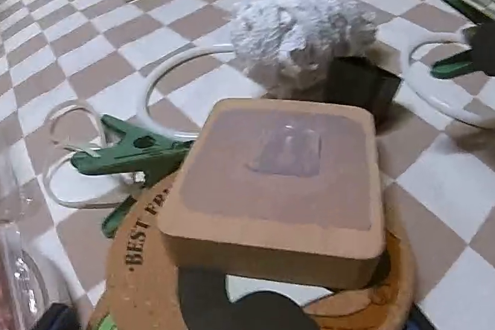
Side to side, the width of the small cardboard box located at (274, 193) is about 0.06 m.
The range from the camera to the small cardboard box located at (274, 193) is 0.10 m.
